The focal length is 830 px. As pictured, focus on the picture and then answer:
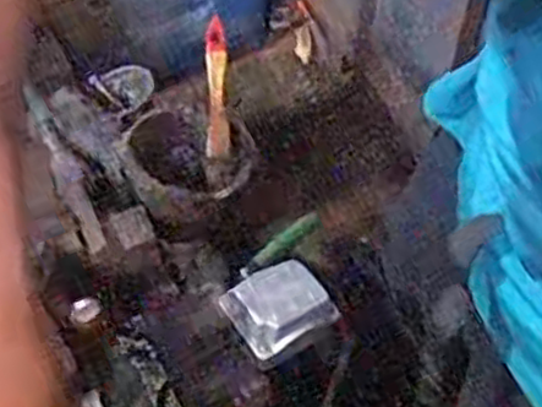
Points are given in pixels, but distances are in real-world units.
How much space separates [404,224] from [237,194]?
18.0 cm

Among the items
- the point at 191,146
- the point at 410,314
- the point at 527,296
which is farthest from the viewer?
the point at 410,314

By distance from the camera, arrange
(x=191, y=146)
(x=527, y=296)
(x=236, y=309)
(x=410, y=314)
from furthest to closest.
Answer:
(x=410, y=314), (x=191, y=146), (x=236, y=309), (x=527, y=296)

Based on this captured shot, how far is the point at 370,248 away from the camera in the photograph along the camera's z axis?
2.817 ft

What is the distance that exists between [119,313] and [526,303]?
41.7 centimetres

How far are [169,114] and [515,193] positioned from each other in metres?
0.461

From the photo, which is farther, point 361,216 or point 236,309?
point 361,216

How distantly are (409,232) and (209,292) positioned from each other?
218 mm

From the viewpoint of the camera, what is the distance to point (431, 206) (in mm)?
856

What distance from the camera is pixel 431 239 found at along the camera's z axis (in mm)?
867

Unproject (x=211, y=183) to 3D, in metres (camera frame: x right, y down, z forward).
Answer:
(-0.058, -0.019, 0.796)

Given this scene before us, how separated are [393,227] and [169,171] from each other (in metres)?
0.240

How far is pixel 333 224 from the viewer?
84.1cm

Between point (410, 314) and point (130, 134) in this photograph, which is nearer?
point (130, 134)

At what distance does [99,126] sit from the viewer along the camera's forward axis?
0.767 m

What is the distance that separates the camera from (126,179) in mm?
755

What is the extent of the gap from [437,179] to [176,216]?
274 mm

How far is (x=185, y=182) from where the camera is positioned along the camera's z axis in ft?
2.579

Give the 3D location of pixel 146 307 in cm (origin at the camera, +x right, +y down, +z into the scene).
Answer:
(-11.8, 9.8, 77.6)

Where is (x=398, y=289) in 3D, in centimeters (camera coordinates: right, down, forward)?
(13.5, 9.2, 88.2)

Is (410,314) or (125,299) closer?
(125,299)

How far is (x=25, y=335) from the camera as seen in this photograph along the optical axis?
0.218 m

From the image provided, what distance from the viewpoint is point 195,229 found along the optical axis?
789 millimetres
